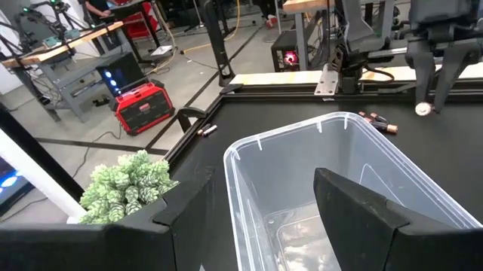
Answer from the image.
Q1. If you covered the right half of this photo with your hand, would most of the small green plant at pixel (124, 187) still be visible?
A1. Yes

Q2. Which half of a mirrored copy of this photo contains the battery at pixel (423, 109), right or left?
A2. Left

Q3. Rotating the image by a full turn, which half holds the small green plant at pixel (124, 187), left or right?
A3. Left

